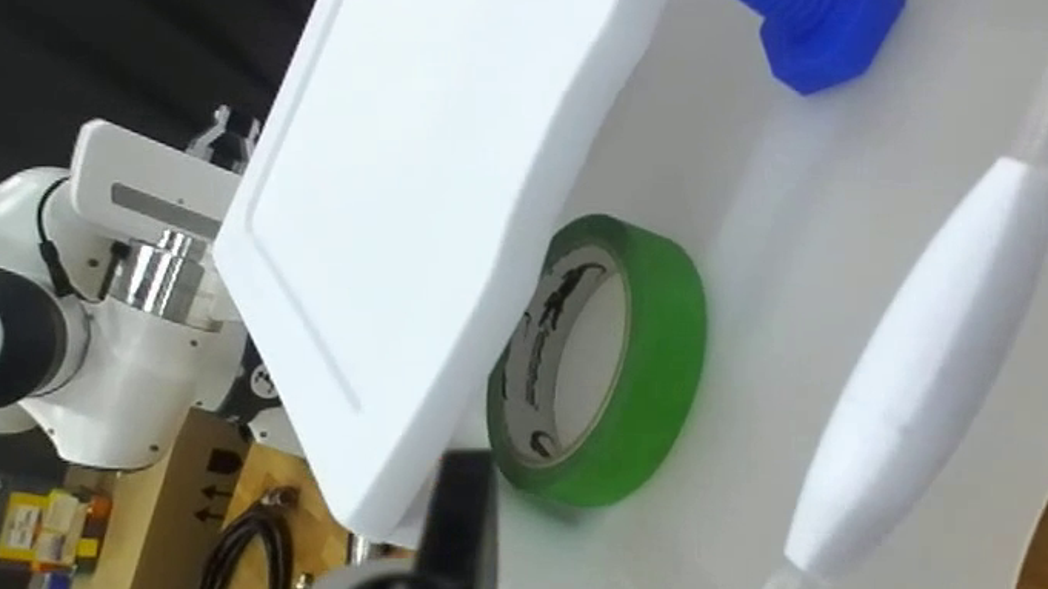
Query: I need the length of the white grip near 930,362.
Result: ~88 millimetres
Query: How wide is the white grip near 930,362, for grasping purposes?
Result: ~24 millimetres
Query: Range to the white grip near 930,362?
Result: ~214 millimetres
